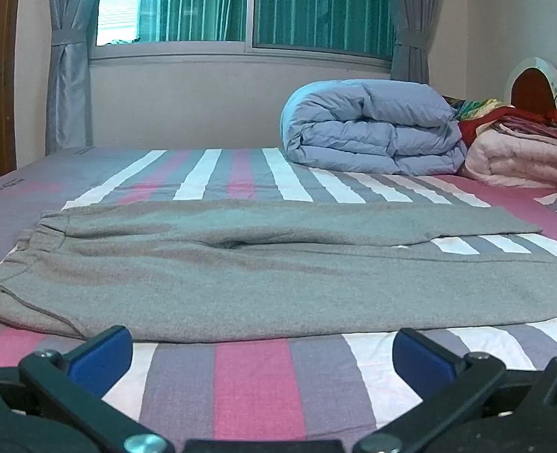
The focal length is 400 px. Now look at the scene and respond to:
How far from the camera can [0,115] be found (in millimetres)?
1564

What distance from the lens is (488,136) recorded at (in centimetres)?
101.6

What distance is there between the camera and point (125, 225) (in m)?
0.523

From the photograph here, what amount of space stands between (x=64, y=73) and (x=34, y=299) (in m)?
1.563

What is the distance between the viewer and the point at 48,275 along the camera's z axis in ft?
1.220

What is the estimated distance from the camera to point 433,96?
1032mm

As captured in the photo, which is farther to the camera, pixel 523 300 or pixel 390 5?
pixel 390 5

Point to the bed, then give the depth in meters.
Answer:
(253, 386), 0.242 meters

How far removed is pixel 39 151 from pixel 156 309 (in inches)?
69.90

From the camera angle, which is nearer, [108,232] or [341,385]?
[341,385]

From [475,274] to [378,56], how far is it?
68.30 inches

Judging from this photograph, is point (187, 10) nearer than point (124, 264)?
No

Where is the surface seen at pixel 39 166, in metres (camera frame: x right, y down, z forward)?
(-0.689, -0.177, 0.999)

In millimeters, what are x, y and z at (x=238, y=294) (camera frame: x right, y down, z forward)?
(-37, 63, 365)

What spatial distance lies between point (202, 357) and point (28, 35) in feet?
6.435

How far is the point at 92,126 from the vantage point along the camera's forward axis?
5.572 ft

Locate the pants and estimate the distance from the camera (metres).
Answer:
(274, 285), 0.388 metres

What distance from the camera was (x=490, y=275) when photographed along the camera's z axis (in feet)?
1.423

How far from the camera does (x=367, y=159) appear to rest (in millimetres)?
1059
